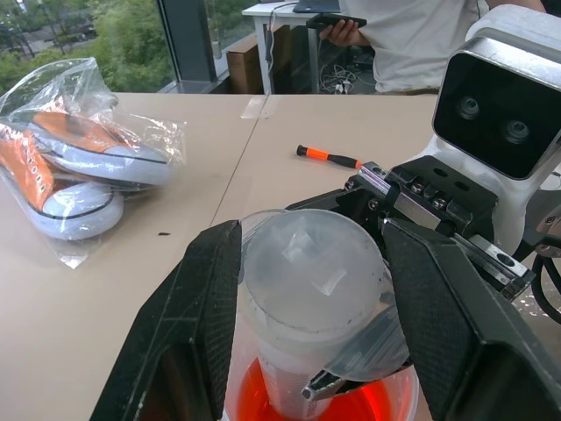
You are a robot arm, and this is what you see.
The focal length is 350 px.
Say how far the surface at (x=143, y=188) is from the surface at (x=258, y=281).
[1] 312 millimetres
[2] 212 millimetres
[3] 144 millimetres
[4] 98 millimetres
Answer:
1
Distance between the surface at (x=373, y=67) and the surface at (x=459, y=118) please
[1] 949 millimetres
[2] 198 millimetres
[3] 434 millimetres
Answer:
1
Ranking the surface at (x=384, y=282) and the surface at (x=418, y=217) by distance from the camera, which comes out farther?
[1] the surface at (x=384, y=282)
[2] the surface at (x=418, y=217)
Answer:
2
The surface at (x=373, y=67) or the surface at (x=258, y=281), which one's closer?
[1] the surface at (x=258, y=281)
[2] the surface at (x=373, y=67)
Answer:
1
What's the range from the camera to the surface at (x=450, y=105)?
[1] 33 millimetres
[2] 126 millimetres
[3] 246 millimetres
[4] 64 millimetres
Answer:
2
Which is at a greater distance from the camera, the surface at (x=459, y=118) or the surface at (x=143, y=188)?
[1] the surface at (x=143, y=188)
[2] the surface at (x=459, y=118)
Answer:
1
